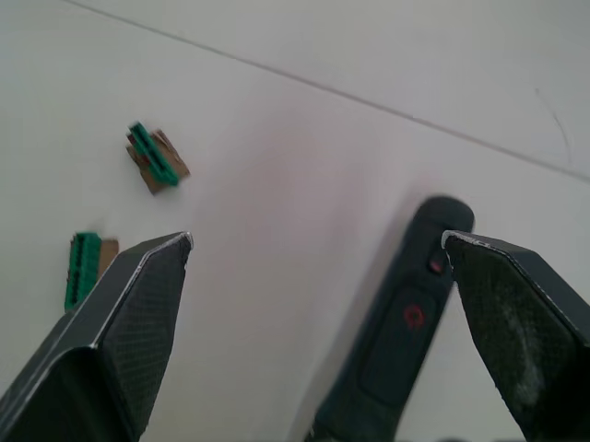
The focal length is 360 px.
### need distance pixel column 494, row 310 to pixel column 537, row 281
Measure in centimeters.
1.3

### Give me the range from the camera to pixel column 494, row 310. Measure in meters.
0.076

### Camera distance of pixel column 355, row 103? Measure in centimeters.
26.7

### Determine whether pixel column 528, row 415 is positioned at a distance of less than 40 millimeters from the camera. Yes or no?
No

